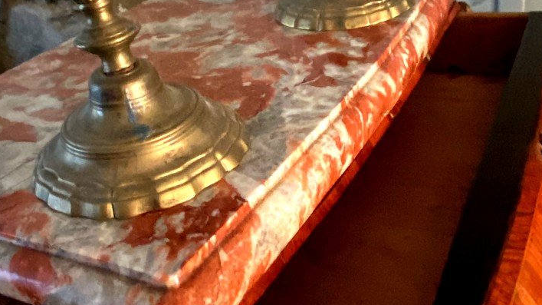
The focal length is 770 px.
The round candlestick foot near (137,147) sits 443 mm from the camera.
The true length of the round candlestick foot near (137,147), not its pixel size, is 125 mm.
